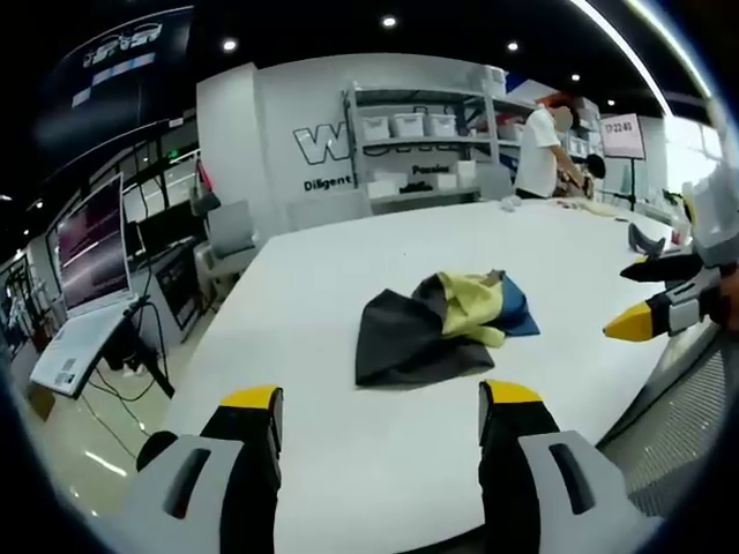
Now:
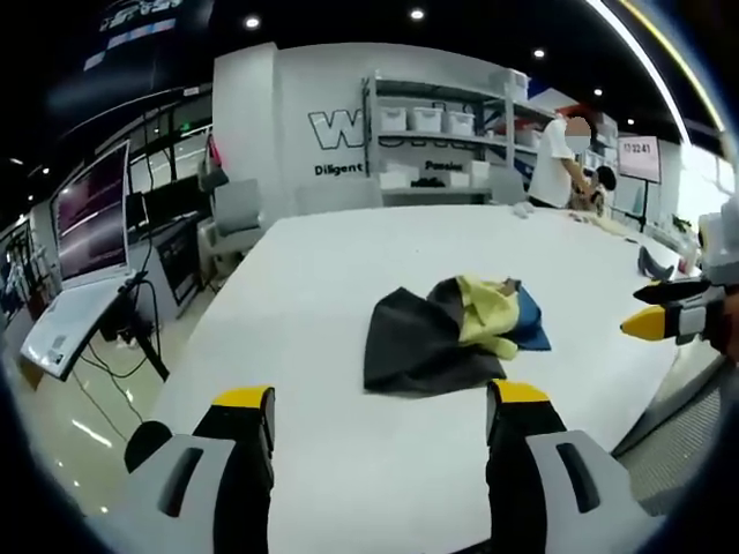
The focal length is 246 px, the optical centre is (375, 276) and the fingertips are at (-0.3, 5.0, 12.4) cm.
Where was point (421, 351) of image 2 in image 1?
[408, 346]
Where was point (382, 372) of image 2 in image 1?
[373, 369]
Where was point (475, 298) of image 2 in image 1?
[457, 291]
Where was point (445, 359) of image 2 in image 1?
[431, 352]
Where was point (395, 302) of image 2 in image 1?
[382, 304]
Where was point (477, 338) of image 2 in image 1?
[462, 329]
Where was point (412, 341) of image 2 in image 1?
[400, 337]
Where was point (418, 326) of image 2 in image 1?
[404, 323]
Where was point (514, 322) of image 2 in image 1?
[498, 310]
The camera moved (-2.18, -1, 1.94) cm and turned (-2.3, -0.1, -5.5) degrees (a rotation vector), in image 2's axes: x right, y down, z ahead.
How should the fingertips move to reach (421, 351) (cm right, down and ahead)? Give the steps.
Match in image 1: (408, 346)
Lens distortion: too large to triangulate
Depth by eye: about 27.9 cm
Right of the camera: about 5.5 cm
Down from the camera: about 8.8 cm
Offset = (right, down, depth) - fingertips = (5.5, 8.8, 27.9) - (-0.3, 5.0, 12.4) = (5.8, 3.8, 15.5) cm
Between the fingers? no
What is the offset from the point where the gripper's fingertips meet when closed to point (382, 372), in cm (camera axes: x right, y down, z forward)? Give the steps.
Match in image 1: (373, 369)
Lens distortion: too large to triangulate
Depth by eye: about 26.4 cm
Right of the camera: about 0.9 cm
Down from the camera: about 10.8 cm
Offset = (right, down, depth) - fingertips = (0.9, 10.8, 26.4) - (-0.3, 5.0, 12.4) = (1.2, 5.8, 14.0) cm
Between the fingers? no
